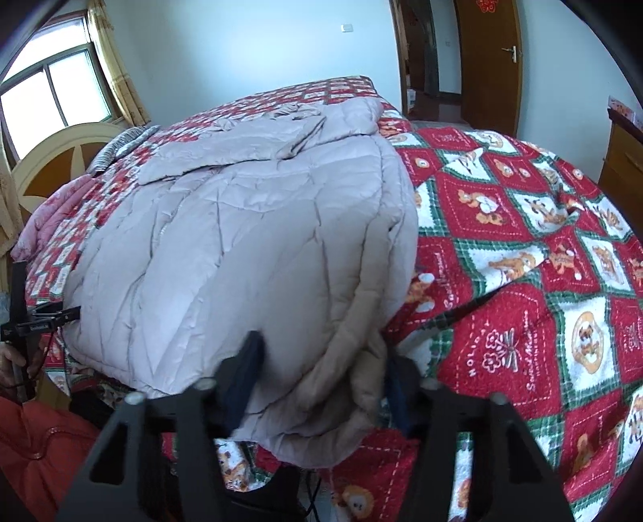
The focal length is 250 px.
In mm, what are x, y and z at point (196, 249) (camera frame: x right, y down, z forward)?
(-104, -21, 200)

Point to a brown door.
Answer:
(490,60)

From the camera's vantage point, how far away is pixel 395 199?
0.486ft

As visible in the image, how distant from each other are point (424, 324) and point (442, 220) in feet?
0.340

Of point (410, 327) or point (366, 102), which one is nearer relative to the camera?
point (410, 327)

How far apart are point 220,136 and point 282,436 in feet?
1.515

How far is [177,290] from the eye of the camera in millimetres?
184

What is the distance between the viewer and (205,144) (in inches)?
14.85

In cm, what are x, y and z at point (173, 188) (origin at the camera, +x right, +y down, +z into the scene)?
(-19.6, -11.9, 28.8)

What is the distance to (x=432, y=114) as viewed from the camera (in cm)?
214.9

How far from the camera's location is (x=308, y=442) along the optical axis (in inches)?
3.47

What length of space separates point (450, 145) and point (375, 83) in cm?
215.0

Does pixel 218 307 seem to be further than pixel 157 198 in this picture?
No

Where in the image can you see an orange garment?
(36,449)

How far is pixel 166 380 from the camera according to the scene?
0.463ft

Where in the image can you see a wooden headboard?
(52, 160)

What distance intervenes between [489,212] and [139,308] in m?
0.338

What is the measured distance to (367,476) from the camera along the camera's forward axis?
0.082m

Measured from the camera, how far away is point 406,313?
130 mm

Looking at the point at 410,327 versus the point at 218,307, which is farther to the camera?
the point at 218,307
